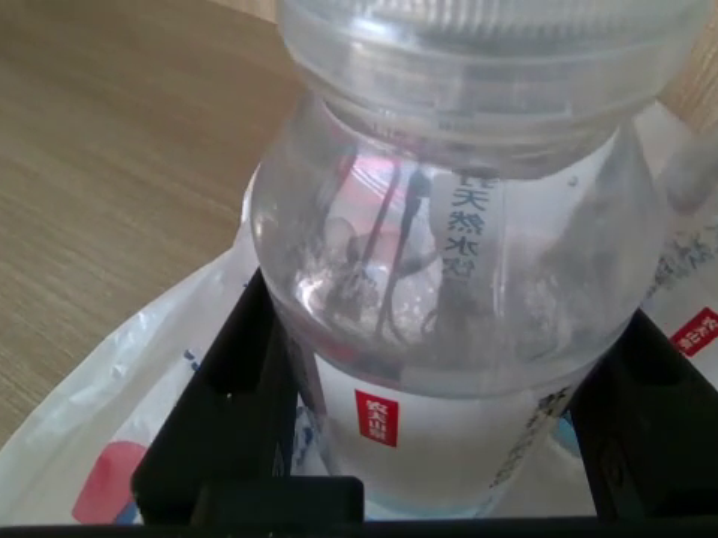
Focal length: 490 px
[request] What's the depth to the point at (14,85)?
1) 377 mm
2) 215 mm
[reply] 1)
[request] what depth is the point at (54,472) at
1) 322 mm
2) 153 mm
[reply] 2)
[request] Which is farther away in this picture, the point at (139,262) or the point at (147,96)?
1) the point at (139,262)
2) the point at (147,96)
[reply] 2)
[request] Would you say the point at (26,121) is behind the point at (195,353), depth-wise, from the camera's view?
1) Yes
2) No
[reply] 1)
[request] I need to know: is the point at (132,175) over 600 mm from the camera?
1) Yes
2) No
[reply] 2)
